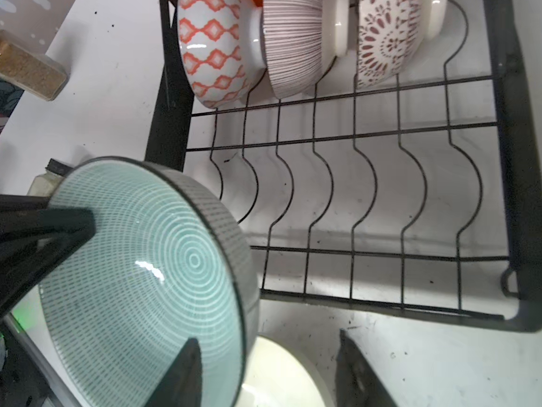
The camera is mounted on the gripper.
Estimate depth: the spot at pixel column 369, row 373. Around 0.08 meters.
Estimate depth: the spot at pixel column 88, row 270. Around 0.17 meters.
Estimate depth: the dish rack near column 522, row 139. Around 0.19 meters.
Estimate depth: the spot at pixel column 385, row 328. Around 0.25 meters.
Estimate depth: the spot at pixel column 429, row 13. Around 0.21 meters.
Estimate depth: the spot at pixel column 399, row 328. Around 0.25 meters.
